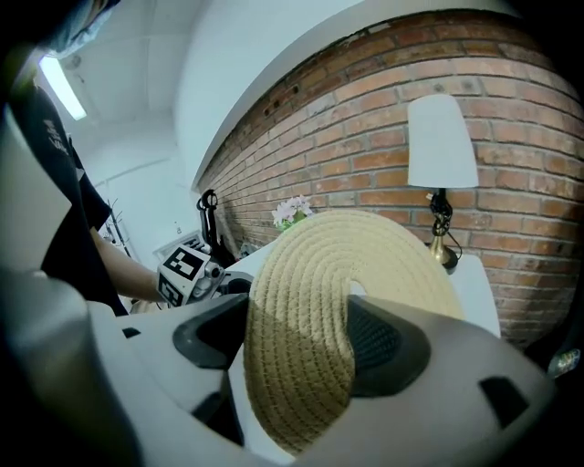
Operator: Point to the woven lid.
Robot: (339, 273)
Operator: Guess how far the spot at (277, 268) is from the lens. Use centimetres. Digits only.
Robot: 10.2
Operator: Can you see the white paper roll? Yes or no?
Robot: No
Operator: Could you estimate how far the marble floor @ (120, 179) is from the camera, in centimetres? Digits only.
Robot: Marble floor not found
